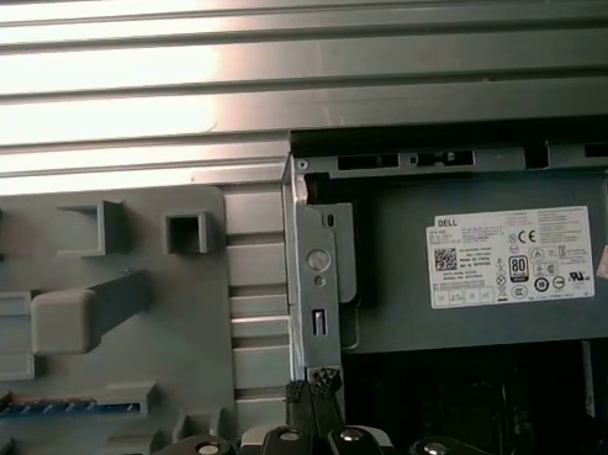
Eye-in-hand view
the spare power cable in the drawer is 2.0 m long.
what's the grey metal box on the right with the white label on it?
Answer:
it's a dell computer power supply.
The power supply at 398,310 is how far from the camera in inches? Digits only.
Answer:
8.9
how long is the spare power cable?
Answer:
2.0 m
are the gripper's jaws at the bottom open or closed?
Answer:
closed, or very nearly
What's the range from the camera to the spot at 115,232 in inches? Digits only.
Answer:
13.8
Distance of the spot at 56,107 from the lens in inches? Digits only.
Answer:
14.5
Tell me how far into the scene the spot at 78,318 sits, measured from the camera. In inches, please. Digits only.
Answer:
9.0
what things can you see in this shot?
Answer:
a dell power supply with a white label, a metal computer case, a grey plastic panel with molded bits, a ridged metal surface and the gripper's black tips.
